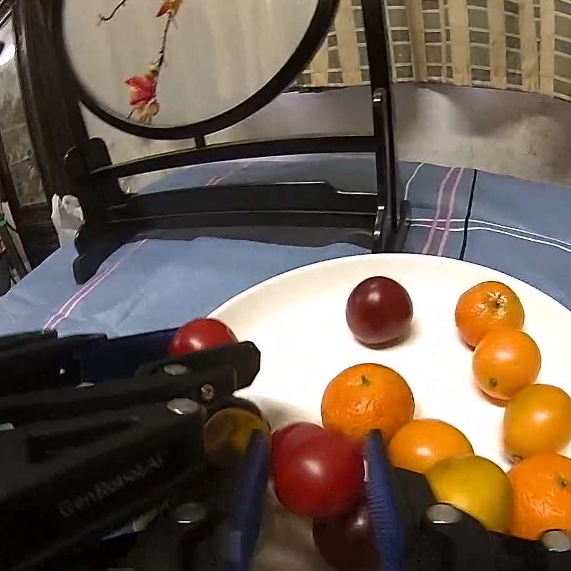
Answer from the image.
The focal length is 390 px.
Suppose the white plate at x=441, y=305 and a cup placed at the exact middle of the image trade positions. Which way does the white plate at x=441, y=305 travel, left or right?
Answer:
Left
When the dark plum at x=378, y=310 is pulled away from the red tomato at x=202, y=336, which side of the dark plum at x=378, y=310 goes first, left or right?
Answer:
Right
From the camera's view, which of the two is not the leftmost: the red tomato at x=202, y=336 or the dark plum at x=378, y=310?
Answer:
The dark plum
